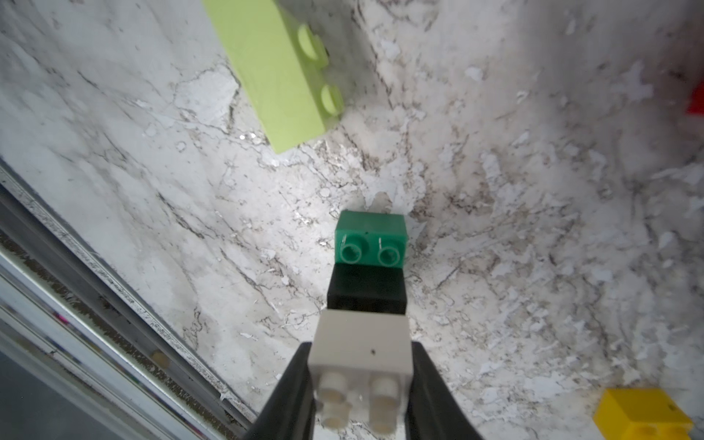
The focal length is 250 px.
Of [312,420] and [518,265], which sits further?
[518,265]

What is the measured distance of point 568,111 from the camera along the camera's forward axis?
97 mm

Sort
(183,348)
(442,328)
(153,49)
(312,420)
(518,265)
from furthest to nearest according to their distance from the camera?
(183,348) > (442,328) > (518,265) > (153,49) > (312,420)

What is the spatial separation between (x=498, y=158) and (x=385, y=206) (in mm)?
53

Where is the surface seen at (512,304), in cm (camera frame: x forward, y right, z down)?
(13.7, 8.9, 4.5)

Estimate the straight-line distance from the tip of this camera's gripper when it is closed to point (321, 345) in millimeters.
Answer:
22

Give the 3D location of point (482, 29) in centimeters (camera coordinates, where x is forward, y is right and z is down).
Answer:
(8.9, 4.7, -6.4)

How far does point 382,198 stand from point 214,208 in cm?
8.8

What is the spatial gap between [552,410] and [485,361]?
0.068 metres

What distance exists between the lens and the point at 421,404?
7.2 cm

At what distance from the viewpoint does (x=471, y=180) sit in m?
0.112

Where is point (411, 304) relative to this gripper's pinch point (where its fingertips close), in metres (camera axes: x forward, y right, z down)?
(0.048, 0.033, -0.004)

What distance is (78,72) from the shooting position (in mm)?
108

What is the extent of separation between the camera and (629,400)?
0.492ft

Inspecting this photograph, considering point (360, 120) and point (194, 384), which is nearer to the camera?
point (360, 120)

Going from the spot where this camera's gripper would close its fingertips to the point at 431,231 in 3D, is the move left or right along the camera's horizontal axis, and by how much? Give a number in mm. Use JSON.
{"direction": "right", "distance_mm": 38}

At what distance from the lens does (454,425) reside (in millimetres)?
61

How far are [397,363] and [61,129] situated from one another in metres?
0.182

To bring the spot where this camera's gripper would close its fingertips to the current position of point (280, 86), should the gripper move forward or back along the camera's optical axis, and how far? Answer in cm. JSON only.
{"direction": "back", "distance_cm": 2.1}

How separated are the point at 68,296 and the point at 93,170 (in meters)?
0.106

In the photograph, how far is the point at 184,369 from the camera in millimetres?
218

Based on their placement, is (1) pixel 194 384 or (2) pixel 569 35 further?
(1) pixel 194 384

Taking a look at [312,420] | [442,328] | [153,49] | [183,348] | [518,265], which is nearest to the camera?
[312,420]

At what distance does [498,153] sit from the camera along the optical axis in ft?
0.347

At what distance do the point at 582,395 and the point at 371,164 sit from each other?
0.659ft

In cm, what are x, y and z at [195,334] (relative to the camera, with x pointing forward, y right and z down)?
(17.3, -11.1, 7.6)

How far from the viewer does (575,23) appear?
3.39 inches
